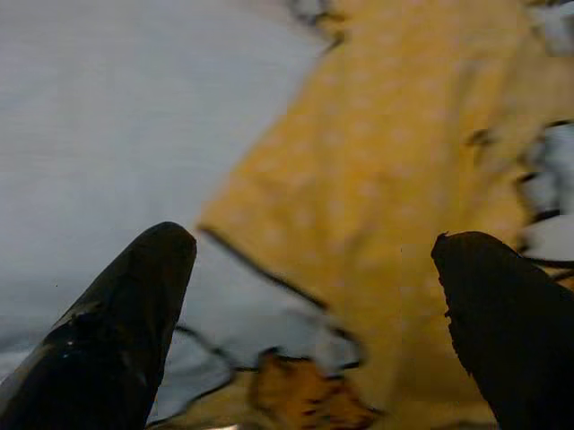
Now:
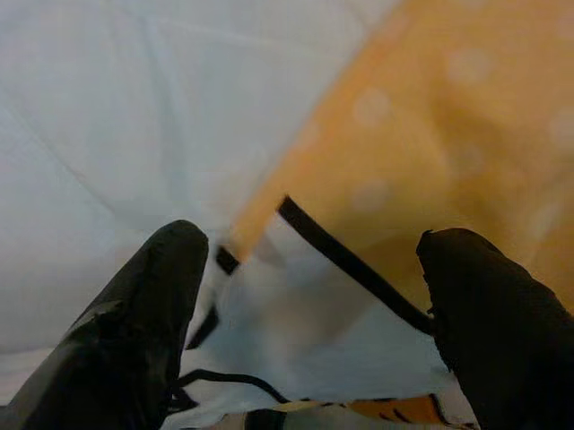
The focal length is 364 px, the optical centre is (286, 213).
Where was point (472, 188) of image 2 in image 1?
[287, 206]
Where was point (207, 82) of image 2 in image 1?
[183, 177]
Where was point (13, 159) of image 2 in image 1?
[95, 213]
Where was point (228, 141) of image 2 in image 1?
[191, 201]
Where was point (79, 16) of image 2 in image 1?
[131, 155]
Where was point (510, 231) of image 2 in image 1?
[304, 221]
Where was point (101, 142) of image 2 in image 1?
[134, 204]
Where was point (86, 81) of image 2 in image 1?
[131, 179]
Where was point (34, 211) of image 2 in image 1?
[100, 235]
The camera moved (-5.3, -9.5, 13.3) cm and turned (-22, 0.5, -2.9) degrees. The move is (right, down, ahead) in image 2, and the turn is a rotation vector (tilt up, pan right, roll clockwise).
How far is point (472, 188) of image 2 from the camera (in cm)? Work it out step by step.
In image 1: (287, 206)
Lens distortion: small
Without the rotation = (287, 206) rotated by (22, -0.5, 2.9) degrees = (288, 58)
Shift in x = 288 - 472 = -184 px
Pixels from centre = 288 - 286 = 2 px
Depth = (focal length * move right - pixels from centre * move ahead) / shift = (364 * (-5.3) - 2 * 13.3) / (-184) = (-1929.2 - 26.6) / (-184) = -1955.8 / (-184) = 10.6 cm
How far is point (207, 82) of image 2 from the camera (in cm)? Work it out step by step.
In image 1: (183, 177)
Lens distortion: small
Without the rotation = (183, 177) rotated by (22, -0.5, 2.9) degrees = (172, 16)
Shift in y = 16 - 82 = -66 px
Pixels from centre = 16 - 213 = -197 px
Depth = (focal length * move down - pixels from centre * move ahead) / shift = (364 * (-9.5) - (-197) * 13.3) / (-66) = (-3458 - (-2620.1)) / (-66) = -837.9 / (-66) = 12.7 cm
